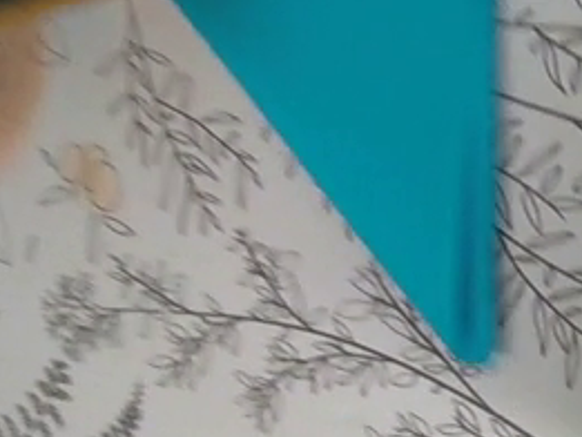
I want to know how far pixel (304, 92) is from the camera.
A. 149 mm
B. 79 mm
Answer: A
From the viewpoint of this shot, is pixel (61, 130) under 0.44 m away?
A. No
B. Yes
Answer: B
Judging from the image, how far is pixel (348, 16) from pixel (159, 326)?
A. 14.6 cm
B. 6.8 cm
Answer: B
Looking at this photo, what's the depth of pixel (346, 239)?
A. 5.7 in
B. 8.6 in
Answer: A
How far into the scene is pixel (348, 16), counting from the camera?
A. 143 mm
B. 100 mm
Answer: A
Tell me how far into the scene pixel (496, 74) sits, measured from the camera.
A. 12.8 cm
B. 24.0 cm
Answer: A
